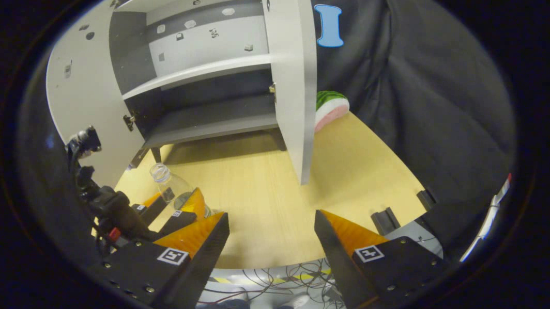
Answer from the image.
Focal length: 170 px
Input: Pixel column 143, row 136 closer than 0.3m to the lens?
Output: No.
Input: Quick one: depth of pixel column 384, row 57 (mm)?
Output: Approx. 613mm.
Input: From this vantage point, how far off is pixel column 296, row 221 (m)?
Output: Approx. 0.355m.
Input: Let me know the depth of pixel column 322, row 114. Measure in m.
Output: Approx. 0.532m.
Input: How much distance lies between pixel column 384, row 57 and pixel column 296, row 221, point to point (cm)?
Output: Approx. 101.3cm.
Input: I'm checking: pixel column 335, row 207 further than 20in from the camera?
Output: No.
